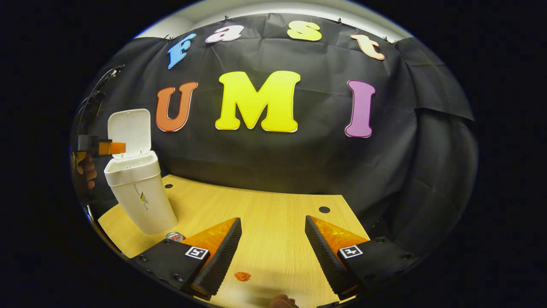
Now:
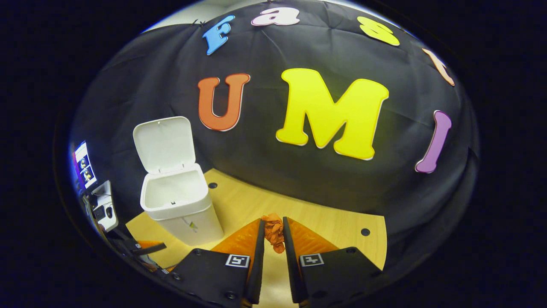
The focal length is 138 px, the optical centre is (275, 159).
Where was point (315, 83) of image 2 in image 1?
[242, 80]
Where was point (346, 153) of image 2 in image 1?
[273, 129]
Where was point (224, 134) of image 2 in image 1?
[176, 134]
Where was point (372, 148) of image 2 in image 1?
[294, 120]
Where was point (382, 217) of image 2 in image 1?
[339, 196]
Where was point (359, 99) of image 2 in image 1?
[277, 85]
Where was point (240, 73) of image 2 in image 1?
[190, 82]
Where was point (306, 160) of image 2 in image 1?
[243, 143]
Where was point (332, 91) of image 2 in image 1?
[255, 84]
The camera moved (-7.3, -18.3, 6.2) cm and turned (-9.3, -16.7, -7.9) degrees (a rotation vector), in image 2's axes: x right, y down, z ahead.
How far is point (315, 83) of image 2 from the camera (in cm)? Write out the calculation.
In image 1: (242, 80)
Lens distortion: too large to triangulate
Depth by eye ≈ 36.8 cm
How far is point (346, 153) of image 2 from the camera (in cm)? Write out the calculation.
In image 1: (273, 129)
Lens distortion: too large to triangulate
Depth by eye ≈ 42.7 cm
